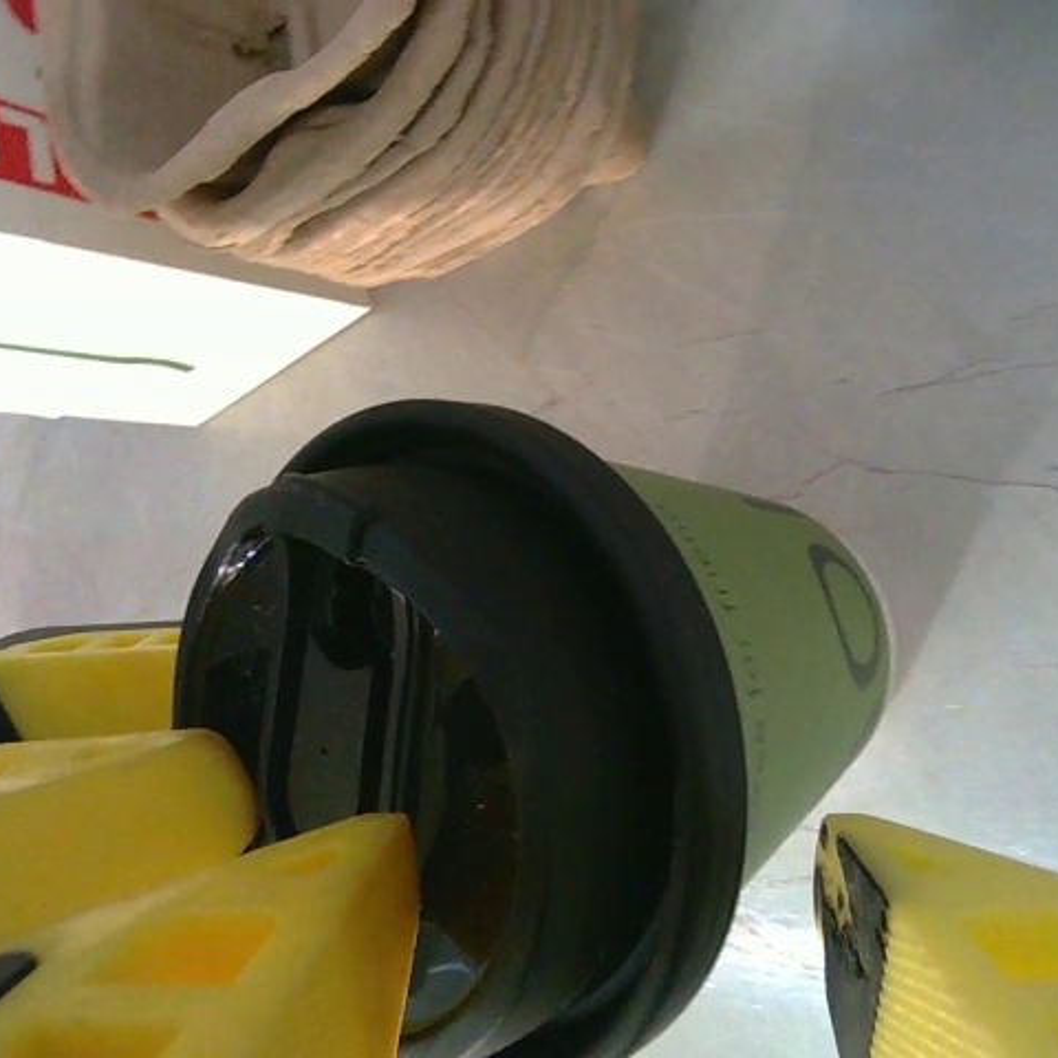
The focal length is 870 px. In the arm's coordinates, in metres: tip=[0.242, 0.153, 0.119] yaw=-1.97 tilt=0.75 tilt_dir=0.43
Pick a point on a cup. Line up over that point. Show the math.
Cup: at (765, 640)
Where the gripper would land: (614, 859)
Gap right in the image ≈ 0.007 m
Gap up in the image ≈ 0.022 m
Image right, in the arm's axes = (cos(yaw), sin(yaw)) = (cos(-1.97), sin(-1.97)) = (-0.389, -0.921)
Image up, in the arm's axes = (-sin(yaw), cos(yaw)) = (0.921, -0.389)
Move = gap right × image right + gap up × image up = 0.007 × (-0.389, -0.921) + 0.022 × (0.921, -0.389) = (0.018, -0.015) m
Target = tip + move = (0.242, 0.153) + (0.018, -0.015) = (0.260, 0.138) m
Length of the move = √(0.018² + (-0.015)²) = 0.023 m
Lined up before moving (within 0.02 m)? 0.023 ≥ 0.02, so no
